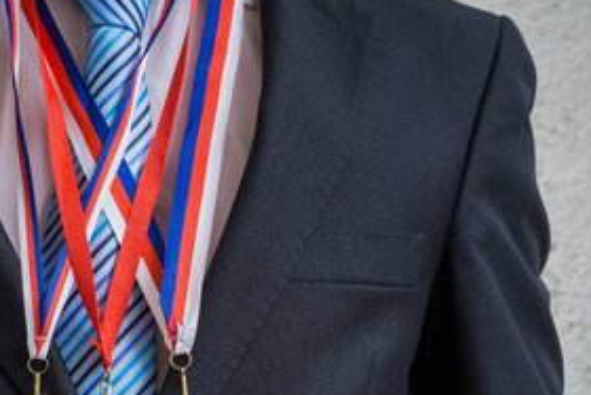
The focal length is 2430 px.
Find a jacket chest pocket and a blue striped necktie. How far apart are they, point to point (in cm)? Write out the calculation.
Jacket chest pocket: at (361, 258), depth ≈ 149.1 cm
Blue striped necktie: at (108, 79), depth ≈ 150.5 cm
Offset across the image ≈ 19.1 cm
Depth offset = 150.5 - 149.1 = 1.4 cm
Straight-line distance = √(offset across the image² + depth offset²) = √(19.1² + 1.4²) = 19.2 cm
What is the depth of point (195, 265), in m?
1.458
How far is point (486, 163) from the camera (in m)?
1.518
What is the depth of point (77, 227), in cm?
146.2
